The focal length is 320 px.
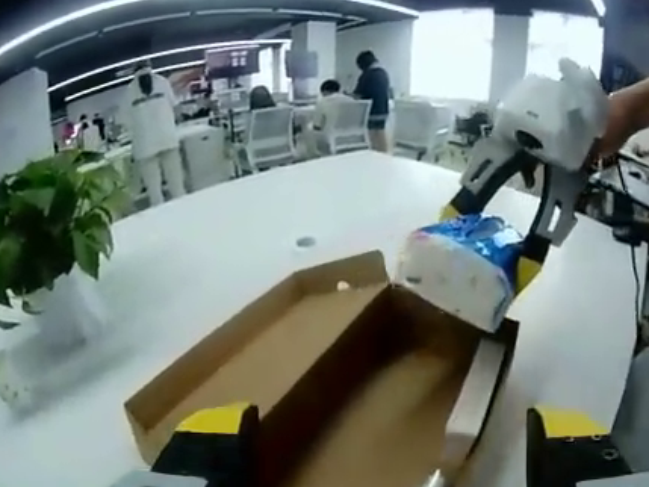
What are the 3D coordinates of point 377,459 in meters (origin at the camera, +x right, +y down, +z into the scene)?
(0.042, 0.200, 0.247)

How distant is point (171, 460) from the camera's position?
65mm

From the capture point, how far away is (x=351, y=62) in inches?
238.75

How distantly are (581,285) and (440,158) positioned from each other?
3.643 meters

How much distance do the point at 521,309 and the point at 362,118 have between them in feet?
9.548

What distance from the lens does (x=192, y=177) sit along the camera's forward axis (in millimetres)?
2941

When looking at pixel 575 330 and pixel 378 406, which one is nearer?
pixel 378 406

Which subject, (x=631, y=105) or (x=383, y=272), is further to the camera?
(x=383, y=272)

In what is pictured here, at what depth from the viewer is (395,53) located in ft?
17.287

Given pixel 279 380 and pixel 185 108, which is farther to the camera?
pixel 185 108

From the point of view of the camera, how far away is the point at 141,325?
44.9 centimetres

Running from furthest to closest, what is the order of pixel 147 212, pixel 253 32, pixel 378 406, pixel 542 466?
pixel 253 32 → pixel 147 212 → pixel 378 406 → pixel 542 466

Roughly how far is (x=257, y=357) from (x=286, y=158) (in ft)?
9.684

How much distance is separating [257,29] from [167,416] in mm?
7048

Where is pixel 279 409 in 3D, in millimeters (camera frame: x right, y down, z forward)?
(-41, 128, 228)

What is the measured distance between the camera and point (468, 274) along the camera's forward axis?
0.692ft

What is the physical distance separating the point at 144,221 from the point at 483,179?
0.910 metres

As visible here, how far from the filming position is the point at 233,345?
14.32 inches

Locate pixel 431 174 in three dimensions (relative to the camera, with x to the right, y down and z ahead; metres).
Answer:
(0.353, -0.238, 1.021)

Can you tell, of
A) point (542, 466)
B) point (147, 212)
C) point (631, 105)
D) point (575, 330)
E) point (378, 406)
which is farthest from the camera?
point (147, 212)

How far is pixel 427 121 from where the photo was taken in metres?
3.380

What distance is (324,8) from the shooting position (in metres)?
4.768

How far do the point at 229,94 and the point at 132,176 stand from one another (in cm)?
134.2
